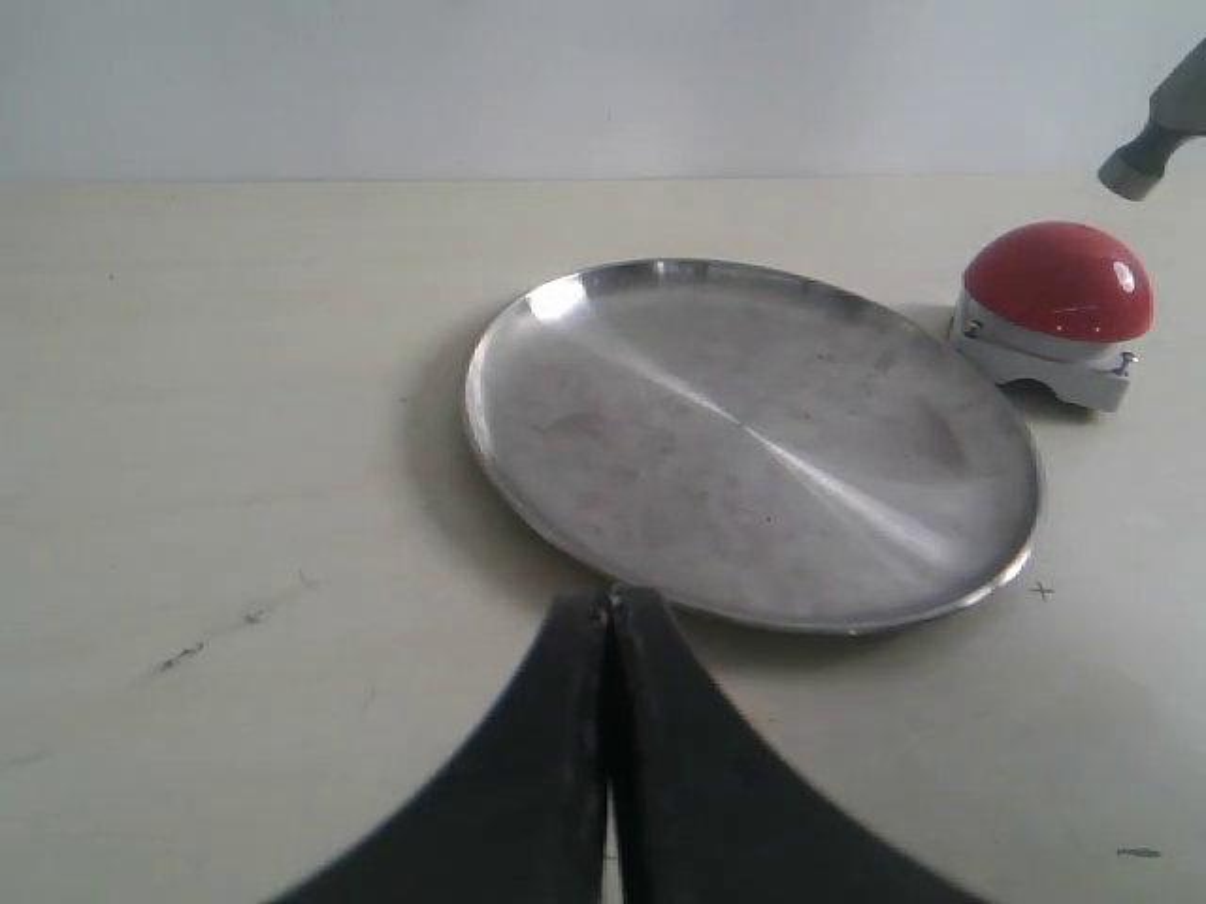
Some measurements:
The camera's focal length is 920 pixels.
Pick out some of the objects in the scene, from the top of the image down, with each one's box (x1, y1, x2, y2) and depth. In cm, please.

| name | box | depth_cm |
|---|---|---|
| red dome push button | [952, 222, 1153, 411] | 45.6 |
| round metal tray | [464, 260, 1042, 633] | 42.0 |

